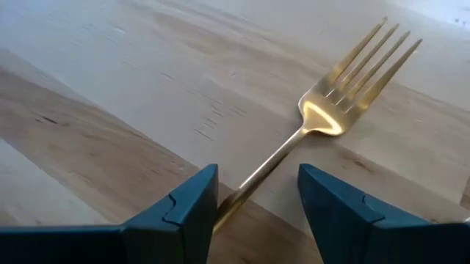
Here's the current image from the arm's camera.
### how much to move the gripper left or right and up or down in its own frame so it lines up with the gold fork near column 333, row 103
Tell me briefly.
Shift 3.5 cm right and 2.8 cm up.

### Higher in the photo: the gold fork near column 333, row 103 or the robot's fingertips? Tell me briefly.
In the photo, the gold fork near column 333, row 103 appears higher than the robot's fingertips.

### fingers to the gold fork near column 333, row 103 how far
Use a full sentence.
From the fingertips, the distance to the gold fork near column 333, row 103 comes to 4.9 cm.

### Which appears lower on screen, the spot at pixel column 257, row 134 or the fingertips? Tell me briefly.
The fingertips are lower in the picture.

